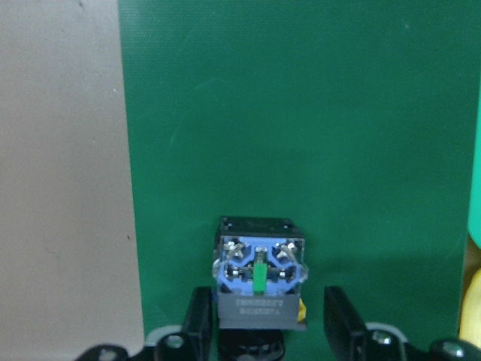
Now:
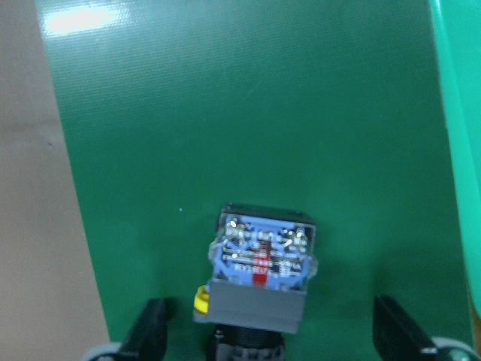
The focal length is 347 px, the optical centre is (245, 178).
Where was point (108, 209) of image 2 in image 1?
[147, 43]
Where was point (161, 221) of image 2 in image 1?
[196, 64]
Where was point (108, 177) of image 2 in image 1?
[151, 10]
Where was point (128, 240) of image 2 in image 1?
[161, 78]
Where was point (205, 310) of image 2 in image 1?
moved
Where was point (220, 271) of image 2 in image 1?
moved
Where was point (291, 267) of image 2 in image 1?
moved
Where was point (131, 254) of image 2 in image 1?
[162, 93]
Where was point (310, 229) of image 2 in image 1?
moved
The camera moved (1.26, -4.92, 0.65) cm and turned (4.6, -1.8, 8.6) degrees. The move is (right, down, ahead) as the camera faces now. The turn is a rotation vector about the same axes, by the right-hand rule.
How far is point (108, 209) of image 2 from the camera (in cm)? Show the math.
Same point in image 1: (147, 43)
Lens distortion: small
Without the rotation = (147, 43) rotated by (-4.6, 1.8, -8.6) degrees = (145, 90)
Parallax in y = 90 − 209 = -119 px
Pixels from centre = 90 − 178 = -88 px
Depth = (focal length × move down − pixels from centre × move ahead) / parallax = (347 × (-4.92) − (-88) × 0.65) / (-119) = (-1707.24 − (-57.2)) / (-119) = -1650.04 / (-119) = 13.9 cm
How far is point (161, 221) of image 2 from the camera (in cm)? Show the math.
Same point in image 1: (196, 64)
Lens distortion: small
Without the rotation = (196, 64) rotated by (-4.6, 1.8, -8.6) degrees = (194, 102)
Parallax in y = 102 − 221 = -119 px
Pixels from centre = 102 − 178 = -76 px
Depth = (focal length × move down − pixels from centre × move ahead) / parallax = (347 × (-4.92) − (-76) × 0.65) / (-119) = (-1707.24 − (-49.4)) / (-119) = -1657.84 / (-119) = 13.9 cm
